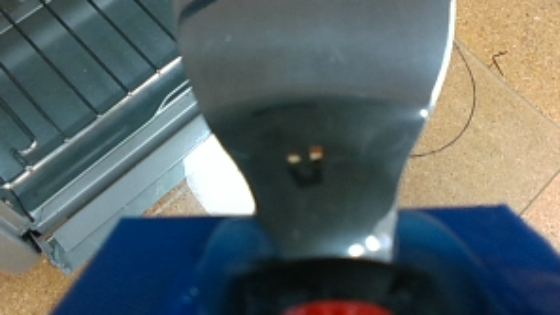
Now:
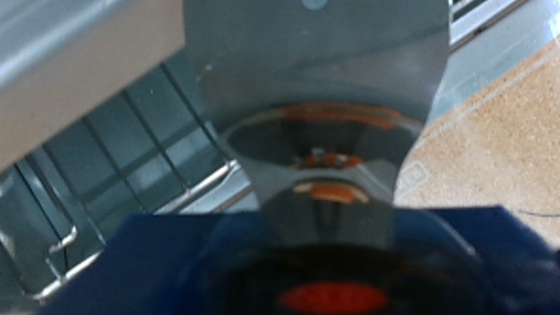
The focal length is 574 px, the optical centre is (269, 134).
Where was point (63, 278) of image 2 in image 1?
[30, 173]
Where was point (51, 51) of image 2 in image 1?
out of view
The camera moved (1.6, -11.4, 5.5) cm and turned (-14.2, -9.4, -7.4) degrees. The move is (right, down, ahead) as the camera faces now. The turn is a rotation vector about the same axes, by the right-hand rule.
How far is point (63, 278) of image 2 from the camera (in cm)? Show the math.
Match in image 1: (30, 173)
Lens distortion: small
Without the rotation = (30, 173) rotated by (14.2, 9.4, 7.4) degrees = (137, 7)
Shift in y = 7 - 278 = -271 px
Pixels from centre = 7 - 134 = -127 px
Depth = (focal length · move down - pixels from centre · move ahead) / shift = (574 · (-11.4) - (-127) · 5.5) / (-271) = (-6543.6 - (-698.5)) / (-271) = -5845.1 / (-271) = 21.6 cm
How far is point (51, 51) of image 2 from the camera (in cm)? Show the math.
Match in image 1: out of view, so can't triangulate
Depth ≈ 11.3 cm
